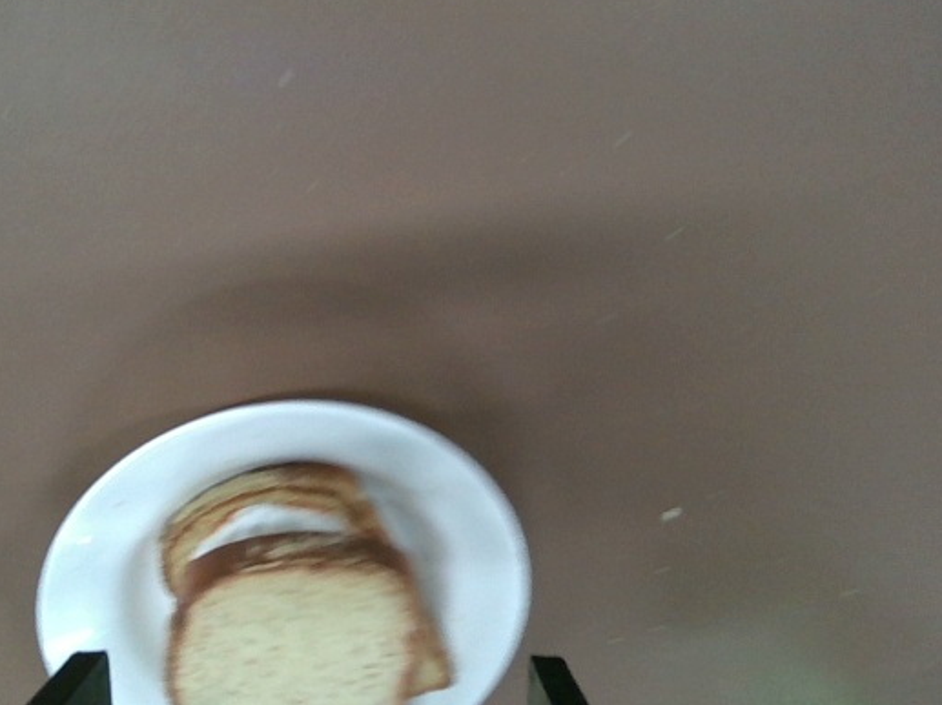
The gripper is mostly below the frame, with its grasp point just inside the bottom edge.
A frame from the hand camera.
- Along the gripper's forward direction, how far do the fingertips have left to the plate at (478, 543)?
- 6.5 inches
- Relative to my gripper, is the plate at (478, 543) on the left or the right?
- right
